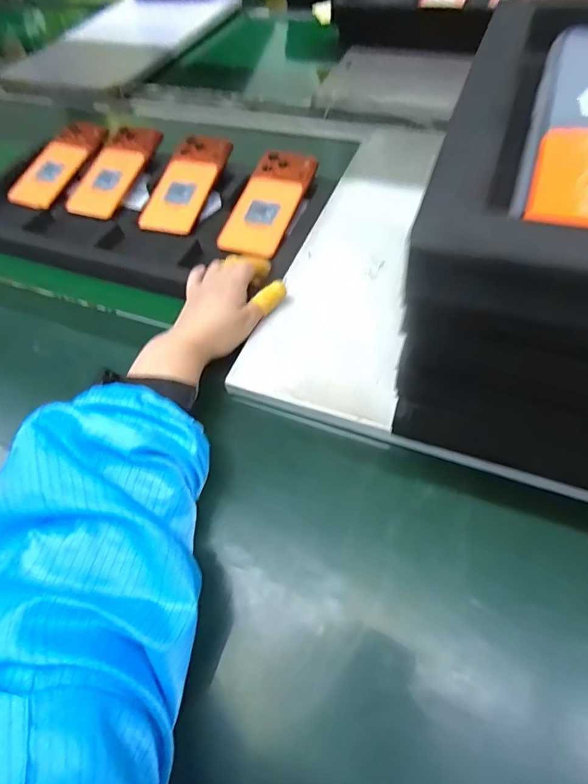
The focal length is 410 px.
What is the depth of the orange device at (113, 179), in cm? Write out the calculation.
Edges: (145, 127), (82, 216)
Real size ≈ 15.1 cm
Apparent size = √((145 − 82)² + (216 − 127)²) = 109 px
Depth = focal length × real size ÷ apparent size = 410 × 15.1 ÷ 109 = 56.8 cm
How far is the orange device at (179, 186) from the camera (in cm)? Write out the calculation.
Edges: (209, 136), (161, 233)
Real size ≈ 14.0 cm
Apparent size = √((209 − 161)² + (233 − 136)²) = 108 px
Depth = focal length × real size ÷ apparent size = 410 × 14.0 ÷ 108 = 53.1 cm
